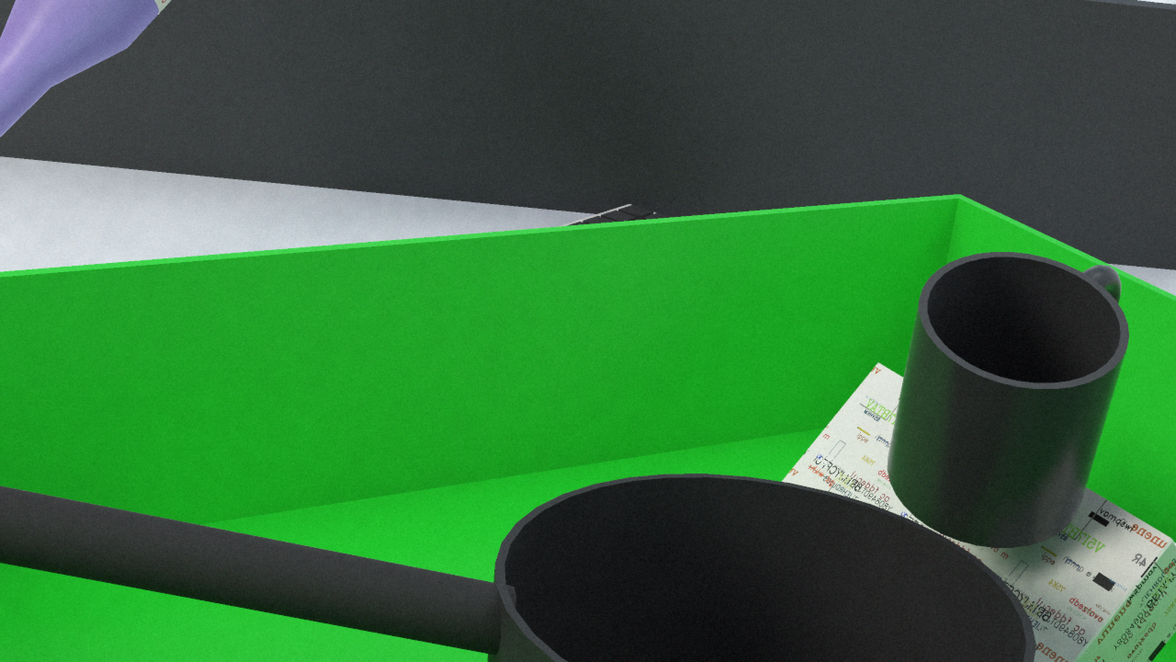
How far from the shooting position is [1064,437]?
68.3 cm

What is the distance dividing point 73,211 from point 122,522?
639mm

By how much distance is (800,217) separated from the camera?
935mm

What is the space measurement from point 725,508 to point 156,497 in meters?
0.248

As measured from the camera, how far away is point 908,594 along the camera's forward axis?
687 millimetres

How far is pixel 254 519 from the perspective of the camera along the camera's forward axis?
2.740 feet

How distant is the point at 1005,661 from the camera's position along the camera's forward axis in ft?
2.090

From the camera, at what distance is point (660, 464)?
93.2 centimetres

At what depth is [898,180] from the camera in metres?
1.289

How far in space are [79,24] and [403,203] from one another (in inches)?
13.85

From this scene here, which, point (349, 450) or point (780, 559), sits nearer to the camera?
point (780, 559)

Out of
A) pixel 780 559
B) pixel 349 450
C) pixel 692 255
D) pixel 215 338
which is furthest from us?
pixel 692 255

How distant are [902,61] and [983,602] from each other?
0.661 metres

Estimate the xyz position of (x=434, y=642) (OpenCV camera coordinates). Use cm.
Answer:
(-4.7, 9.4, 60.3)

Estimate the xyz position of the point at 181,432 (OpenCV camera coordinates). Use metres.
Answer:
(-0.165, 0.041, 0.804)

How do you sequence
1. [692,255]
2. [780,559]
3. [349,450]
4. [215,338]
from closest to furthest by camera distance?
1. [780,559]
2. [215,338]
3. [349,450]
4. [692,255]

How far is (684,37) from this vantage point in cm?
124.9

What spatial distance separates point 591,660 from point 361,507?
0.183 metres

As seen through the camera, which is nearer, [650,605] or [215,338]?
[650,605]

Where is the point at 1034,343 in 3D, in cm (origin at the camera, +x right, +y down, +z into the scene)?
(16.6, 0.5, 73.9)

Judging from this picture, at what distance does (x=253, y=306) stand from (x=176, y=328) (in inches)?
1.28

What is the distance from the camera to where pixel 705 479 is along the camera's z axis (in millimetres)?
699

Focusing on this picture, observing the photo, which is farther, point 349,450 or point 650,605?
point 349,450
